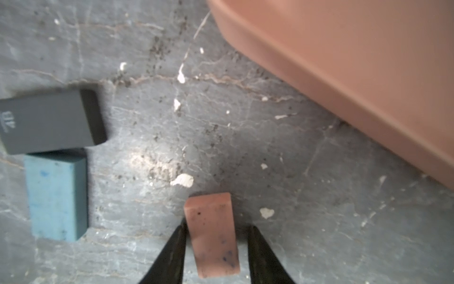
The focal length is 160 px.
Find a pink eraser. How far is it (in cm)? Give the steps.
Pixel: (208, 213)
Opposite edges: (190, 238), (235, 232)
Size in the image = sqrt((235 - 190)^2 + (238 - 232)^2) = 45 px
Real size: about 2.4 cm
Distance from the camera = focal length * real size / size in the image = 160 * 2.4 / 45 = 8.5 cm
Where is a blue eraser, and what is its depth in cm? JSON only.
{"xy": [55, 170], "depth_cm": 8.0}
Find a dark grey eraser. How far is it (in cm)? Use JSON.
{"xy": [55, 120], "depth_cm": 7.4}
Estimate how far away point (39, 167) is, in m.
0.08
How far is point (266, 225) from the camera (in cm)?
9.7
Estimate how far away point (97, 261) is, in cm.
10.3
